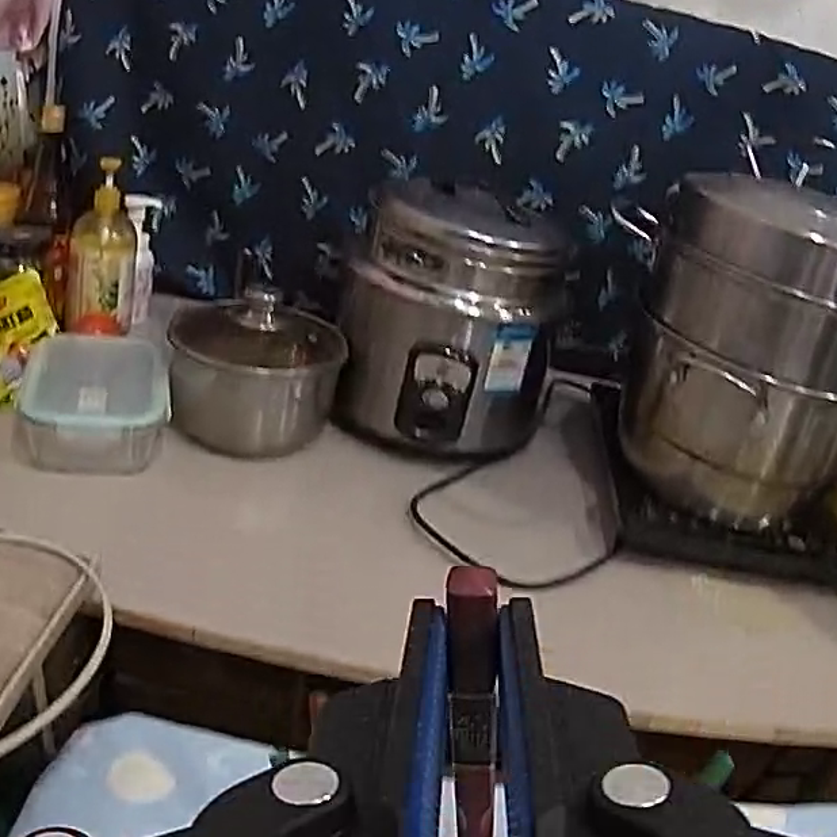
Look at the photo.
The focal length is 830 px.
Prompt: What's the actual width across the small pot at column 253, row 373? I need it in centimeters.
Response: 17.4 cm

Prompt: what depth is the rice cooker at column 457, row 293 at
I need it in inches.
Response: 32.0 in

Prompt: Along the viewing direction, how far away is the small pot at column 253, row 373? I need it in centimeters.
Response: 77.8 cm

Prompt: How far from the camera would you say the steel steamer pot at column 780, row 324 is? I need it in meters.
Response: 0.715 m

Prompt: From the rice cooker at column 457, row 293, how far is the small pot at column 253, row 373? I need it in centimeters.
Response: 21.2 cm

